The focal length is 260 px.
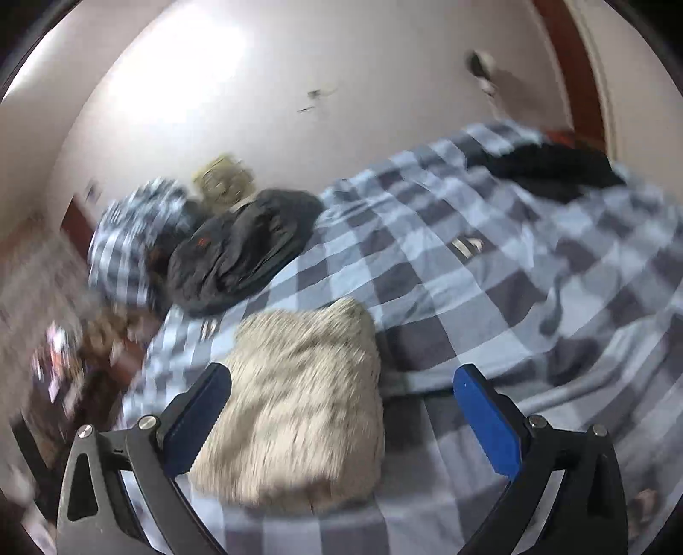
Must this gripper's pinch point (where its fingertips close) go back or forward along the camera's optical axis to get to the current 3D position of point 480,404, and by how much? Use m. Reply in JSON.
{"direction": "back", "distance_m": 0.044}

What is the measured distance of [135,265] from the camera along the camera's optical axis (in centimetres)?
120.5

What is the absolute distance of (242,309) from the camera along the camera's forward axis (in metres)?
0.68

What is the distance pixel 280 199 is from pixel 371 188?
0.30 meters

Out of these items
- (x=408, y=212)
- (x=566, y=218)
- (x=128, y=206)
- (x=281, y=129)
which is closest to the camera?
(x=566, y=218)

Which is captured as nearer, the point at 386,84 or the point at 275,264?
the point at 275,264

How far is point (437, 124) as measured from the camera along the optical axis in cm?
178.0

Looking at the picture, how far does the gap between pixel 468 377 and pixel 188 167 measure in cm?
244.1

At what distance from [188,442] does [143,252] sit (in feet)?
5.39

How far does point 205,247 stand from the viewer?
2.726 ft

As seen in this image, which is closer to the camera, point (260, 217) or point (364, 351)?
point (364, 351)

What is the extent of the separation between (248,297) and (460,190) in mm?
657

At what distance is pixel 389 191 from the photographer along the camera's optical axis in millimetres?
820

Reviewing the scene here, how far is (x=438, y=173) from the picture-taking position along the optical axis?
771 mm

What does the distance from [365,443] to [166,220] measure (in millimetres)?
1709

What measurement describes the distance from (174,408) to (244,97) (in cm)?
228.1

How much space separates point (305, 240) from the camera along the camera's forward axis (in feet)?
2.55

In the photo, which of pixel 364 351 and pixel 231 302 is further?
pixel 231 302

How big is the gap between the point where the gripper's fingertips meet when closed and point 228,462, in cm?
16.4

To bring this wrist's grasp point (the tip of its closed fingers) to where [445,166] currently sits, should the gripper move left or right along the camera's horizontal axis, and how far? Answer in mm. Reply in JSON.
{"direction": "right", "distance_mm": 340}

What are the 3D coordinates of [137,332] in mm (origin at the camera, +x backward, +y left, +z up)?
(-1910, 1953, -349)

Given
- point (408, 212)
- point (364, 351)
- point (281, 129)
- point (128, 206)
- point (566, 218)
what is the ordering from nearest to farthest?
point (364, 351)
point (566, 218)
point (408, 212)
point (128, 206)
point (281, 129)

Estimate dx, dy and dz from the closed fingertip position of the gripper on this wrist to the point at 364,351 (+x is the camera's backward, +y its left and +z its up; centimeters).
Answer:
(-13.2, -1.8, -2.0)

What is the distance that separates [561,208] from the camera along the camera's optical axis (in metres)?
0.42

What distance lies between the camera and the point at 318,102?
1.66 meters

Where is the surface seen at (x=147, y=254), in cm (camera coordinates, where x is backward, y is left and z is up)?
(-124.4, 117.7, 24.5)

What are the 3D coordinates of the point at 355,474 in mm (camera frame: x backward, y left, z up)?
(-175, -7, -141)
